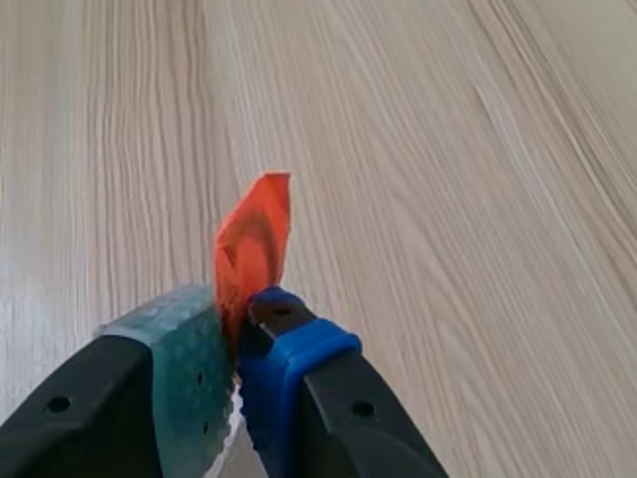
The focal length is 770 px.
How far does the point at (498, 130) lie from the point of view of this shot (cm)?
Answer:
About 41.3 centimeters from the camera.
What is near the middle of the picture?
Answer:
It is a small, thin orange piece that looks like paper or plastic.
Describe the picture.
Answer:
A black gripper with a teal pad on one finger and blue wrapping on the other holds a small orange piece over a light wood-grain surface.
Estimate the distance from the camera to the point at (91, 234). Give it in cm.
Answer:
Close to 40.4 centimeters.
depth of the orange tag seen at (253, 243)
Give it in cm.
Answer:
It's about 12.5 centimeters away.
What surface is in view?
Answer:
A light wood-grain surface
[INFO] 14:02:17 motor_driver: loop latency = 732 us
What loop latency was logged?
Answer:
The logged loop latency was 732 us.
